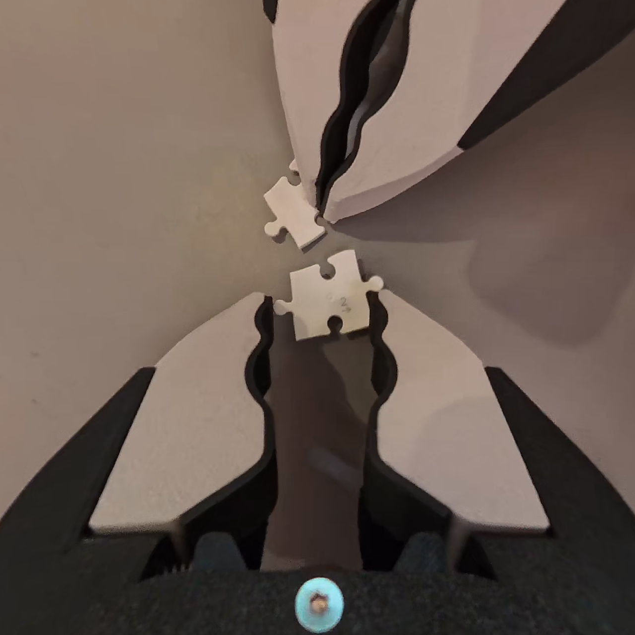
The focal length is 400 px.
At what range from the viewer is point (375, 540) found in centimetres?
14.6

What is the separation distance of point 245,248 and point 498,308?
97 millimetres

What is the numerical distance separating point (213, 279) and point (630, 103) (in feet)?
0.535

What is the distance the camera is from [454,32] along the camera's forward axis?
3.44 inches

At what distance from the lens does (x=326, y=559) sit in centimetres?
14.8

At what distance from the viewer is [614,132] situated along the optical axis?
14.0cm

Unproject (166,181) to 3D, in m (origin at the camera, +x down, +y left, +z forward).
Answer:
(-0.054, 0.060, 0.162)

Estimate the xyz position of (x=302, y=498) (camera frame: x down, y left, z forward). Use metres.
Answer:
(0.069, 0.006, 0.150)

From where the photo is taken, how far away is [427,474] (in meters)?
0.068

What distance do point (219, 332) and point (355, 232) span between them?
70 millimetres

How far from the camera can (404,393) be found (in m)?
0.085

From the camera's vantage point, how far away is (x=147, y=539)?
6.0cm

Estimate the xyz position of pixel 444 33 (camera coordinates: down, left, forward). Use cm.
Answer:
(-6.2, -2.8, 8.9)

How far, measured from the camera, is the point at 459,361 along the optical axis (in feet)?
0.309

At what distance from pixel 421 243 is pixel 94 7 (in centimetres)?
16.4

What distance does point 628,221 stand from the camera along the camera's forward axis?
0.139m
